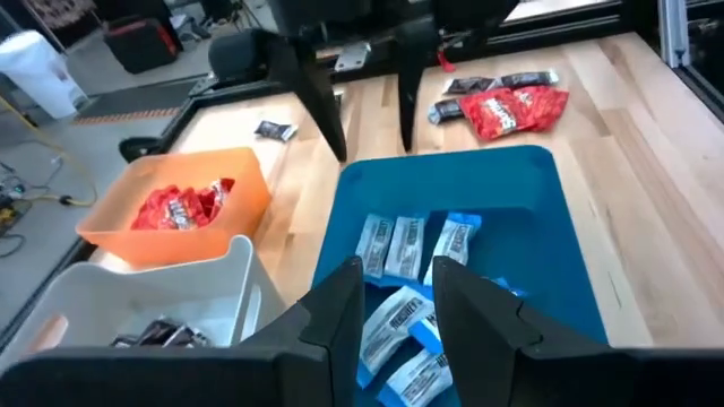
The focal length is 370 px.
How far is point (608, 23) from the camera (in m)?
0.520
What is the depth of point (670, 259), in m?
0.284
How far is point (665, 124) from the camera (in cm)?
38.5
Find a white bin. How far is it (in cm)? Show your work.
Position in the image: (34, 67)
Edge pixels: (25, 92), (58, 54)
Size in pixels = sqrt((58 - 25)^2 + (92 - 54)^2) = 50 px
Physical size ≈ 42.1 cm
Distance = focal length * physical size / size in pixels = 370 * 42.1 / 50 = 311.5 cm
